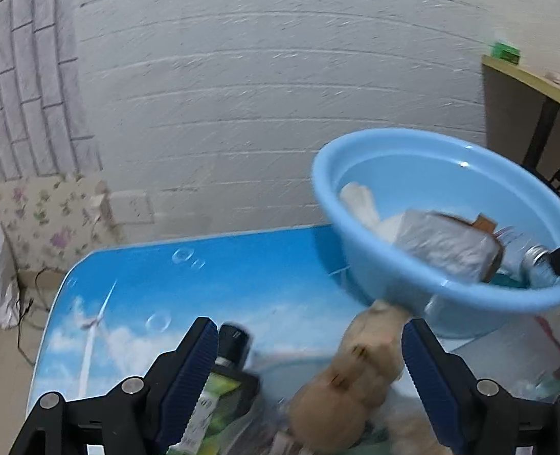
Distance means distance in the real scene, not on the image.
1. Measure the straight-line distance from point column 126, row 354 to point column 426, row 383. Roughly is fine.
22 centimetres.
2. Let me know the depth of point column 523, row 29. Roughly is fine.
46 centimetres.
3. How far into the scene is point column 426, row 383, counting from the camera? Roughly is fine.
8 centimetres.
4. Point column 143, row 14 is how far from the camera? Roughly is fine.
46 centimetres.
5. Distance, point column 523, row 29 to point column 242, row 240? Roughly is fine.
79 centimetres.
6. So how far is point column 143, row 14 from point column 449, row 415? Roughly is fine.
69 centimetres.
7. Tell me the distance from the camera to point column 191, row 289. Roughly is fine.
27 centimetres.
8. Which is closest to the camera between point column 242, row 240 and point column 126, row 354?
Point column 126, row 354.
